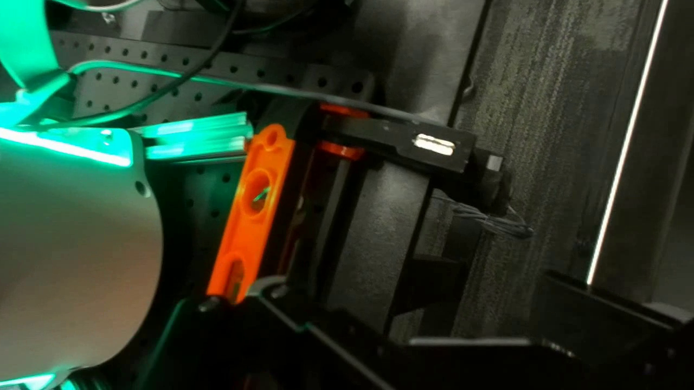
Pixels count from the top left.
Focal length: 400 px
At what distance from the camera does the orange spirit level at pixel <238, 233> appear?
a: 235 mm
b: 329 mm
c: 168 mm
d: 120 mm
a
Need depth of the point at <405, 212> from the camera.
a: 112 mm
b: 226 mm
b
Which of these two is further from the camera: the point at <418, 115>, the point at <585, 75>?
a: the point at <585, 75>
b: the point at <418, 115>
a
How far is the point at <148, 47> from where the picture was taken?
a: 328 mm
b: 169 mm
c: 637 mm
a
